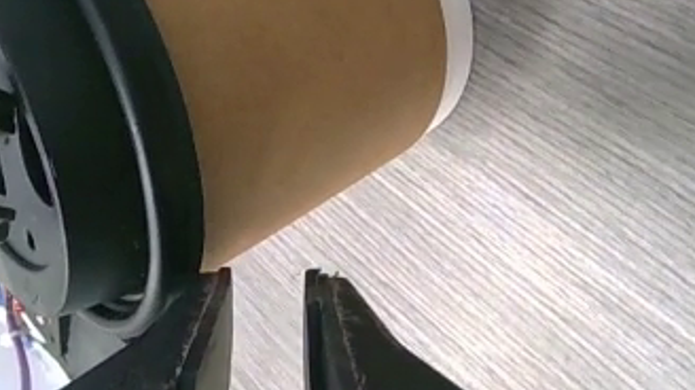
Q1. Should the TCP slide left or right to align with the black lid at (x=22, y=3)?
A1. left

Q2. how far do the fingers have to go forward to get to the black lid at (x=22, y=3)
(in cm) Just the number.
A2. 2.4

